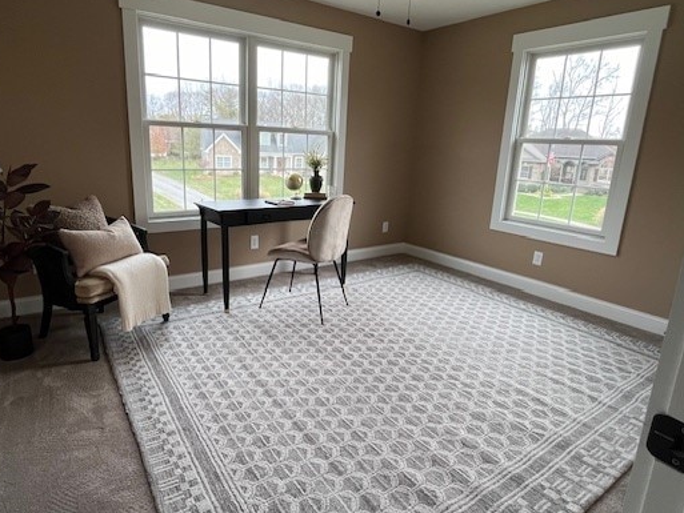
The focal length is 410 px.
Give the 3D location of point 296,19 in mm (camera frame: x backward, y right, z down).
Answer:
(-3542, -413, -2139)

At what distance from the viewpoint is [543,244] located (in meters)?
3.79

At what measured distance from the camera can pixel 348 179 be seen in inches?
171

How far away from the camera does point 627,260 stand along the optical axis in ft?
10.8

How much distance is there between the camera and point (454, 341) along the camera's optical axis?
2.85 metres

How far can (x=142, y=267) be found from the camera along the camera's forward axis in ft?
8.18

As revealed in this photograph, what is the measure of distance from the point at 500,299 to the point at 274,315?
2006 mm

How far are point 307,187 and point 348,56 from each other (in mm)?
1353

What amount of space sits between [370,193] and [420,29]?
188 centimetres

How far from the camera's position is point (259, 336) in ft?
9.03

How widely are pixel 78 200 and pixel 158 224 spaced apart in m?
0.59

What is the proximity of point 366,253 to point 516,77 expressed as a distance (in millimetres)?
2310

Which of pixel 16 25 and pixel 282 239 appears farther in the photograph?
pixel 282 239

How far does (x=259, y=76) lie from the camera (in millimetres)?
3548

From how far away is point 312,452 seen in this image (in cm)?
178

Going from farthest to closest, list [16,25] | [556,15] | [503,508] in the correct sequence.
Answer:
[556,15] → [16,25] → [503,508]

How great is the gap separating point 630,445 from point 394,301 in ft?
5.99

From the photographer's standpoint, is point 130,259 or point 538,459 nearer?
point 538,459

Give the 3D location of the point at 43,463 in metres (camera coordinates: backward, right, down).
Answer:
(-1.62, -1.20, 0.83)

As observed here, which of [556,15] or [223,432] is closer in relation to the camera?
[223,432]

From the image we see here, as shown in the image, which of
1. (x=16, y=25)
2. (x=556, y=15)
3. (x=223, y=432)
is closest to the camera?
(x=223, y=432)

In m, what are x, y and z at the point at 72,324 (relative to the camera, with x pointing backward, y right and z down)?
(-2.75, -1.87, 0.47)

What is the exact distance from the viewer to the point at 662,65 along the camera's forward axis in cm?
293
